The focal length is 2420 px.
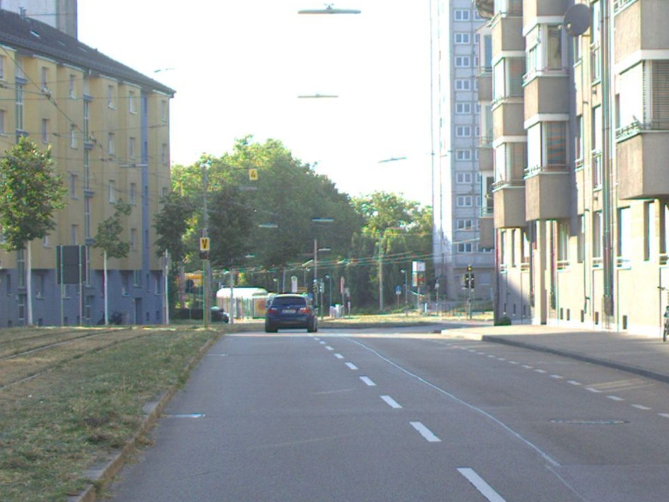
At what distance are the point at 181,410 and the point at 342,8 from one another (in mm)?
32849

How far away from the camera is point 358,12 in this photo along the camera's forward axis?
5968 cm

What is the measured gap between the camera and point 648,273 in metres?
57.1

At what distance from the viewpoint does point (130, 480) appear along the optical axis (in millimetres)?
18605

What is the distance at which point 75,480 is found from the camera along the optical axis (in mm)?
17509

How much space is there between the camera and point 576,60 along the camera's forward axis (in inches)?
2675

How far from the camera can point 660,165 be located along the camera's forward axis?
162ft

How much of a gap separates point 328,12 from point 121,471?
42.1 metres

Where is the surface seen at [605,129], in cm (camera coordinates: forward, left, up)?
(6434, -722, 322)

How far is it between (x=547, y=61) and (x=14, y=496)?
6356 centimetres

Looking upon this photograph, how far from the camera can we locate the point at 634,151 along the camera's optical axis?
59038 millimetres

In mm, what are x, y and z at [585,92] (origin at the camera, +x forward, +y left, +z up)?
(67831, -7035, 4413)

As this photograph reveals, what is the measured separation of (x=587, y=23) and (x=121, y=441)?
42980 millimetres

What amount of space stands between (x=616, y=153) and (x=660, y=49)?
46.0 feet

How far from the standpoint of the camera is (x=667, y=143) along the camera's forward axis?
48947 millimetres

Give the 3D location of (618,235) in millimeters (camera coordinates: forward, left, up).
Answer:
(63161, -7436, 401)

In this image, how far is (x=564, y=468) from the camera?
64.8 feet
